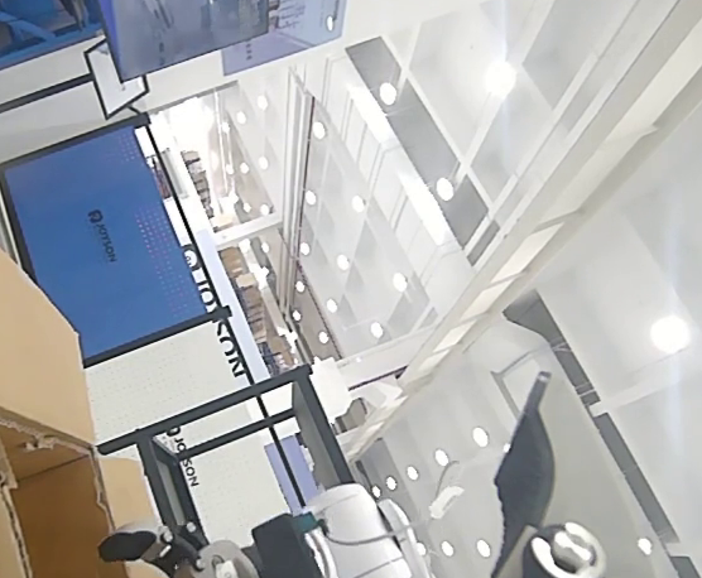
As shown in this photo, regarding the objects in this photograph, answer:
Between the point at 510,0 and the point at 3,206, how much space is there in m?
3.921

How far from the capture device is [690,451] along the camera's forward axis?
5.481m

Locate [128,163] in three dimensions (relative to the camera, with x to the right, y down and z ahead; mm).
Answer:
(-1429, -822, 3822)

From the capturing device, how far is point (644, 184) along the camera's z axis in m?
5.570

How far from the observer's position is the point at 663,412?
5683 millimetres

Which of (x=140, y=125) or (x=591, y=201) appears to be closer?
(x=140, y=125)

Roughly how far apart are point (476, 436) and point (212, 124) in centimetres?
409.6

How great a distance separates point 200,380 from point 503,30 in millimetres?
3603

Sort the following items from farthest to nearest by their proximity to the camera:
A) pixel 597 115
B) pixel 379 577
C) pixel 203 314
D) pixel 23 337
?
pixel 597 115, pixel 203 314, pixel 379 577, pixel 23 337

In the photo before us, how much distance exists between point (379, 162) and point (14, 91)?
3.385 m

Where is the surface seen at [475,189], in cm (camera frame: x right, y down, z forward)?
(112.7, -90.2, 597.8)

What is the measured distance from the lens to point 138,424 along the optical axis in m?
3.222

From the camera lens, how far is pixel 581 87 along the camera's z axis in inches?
197.70

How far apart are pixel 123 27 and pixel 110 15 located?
8.9 cm

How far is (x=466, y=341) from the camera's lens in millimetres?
6780

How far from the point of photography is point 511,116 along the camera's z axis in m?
5.525

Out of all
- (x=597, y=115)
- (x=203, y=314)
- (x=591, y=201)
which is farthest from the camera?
(x=591, y=201)

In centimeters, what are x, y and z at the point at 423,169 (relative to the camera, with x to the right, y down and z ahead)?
(64.9, -108.7, 590.1)

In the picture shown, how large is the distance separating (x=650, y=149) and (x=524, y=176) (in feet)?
3.081

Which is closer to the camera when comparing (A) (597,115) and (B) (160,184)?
(B) (160,184)

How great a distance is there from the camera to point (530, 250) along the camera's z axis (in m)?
6.117

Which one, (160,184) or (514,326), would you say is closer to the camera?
(160,184)

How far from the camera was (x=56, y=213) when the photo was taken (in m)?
3.652
